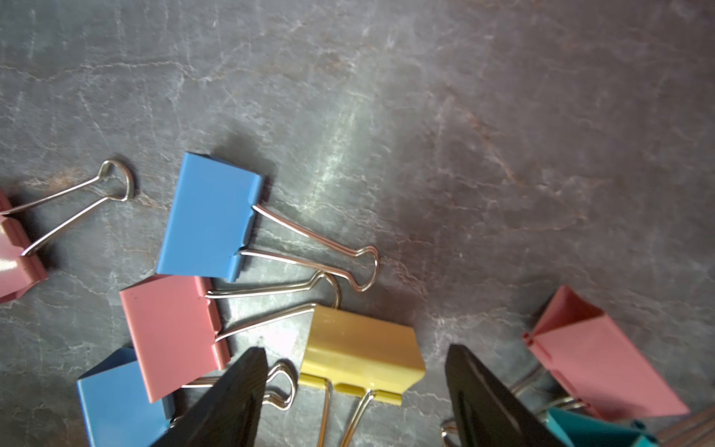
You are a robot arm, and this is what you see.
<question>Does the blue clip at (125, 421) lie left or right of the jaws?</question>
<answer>Left.</answer>
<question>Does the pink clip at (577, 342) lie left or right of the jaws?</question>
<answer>Right.</answer>
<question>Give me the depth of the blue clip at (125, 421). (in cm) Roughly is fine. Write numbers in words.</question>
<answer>Thirteen centimetres.</answer>
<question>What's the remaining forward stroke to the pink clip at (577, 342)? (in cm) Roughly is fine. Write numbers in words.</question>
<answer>One centimetre.</answer>
